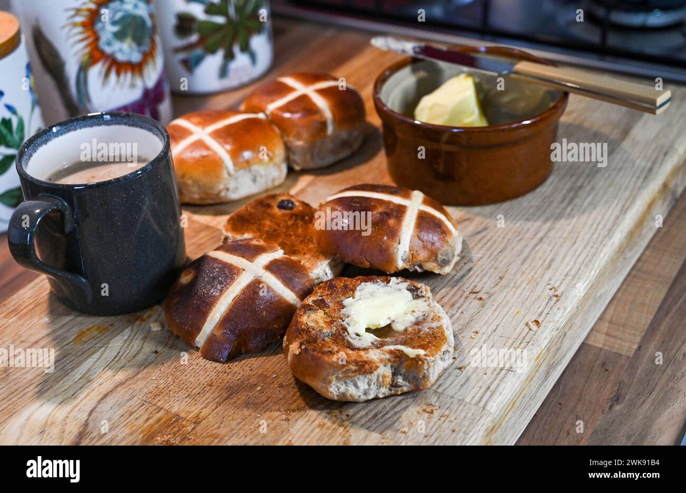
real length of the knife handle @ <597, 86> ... 91 mm.
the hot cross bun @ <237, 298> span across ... 76 mm.
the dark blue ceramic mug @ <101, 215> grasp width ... 90 mm.
